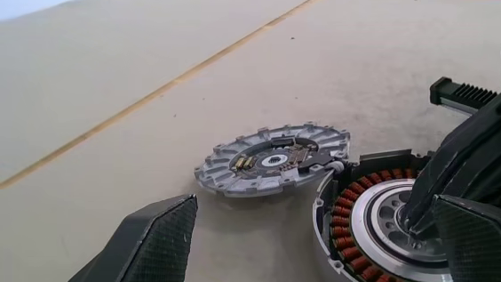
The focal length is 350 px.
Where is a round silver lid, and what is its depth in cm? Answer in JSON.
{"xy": [271, 153], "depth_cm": 21.8}
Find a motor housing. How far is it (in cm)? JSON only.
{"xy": [391, 269], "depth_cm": 13.4}
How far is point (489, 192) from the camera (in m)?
0.115
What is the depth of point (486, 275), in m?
0.076
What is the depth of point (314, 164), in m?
0.187
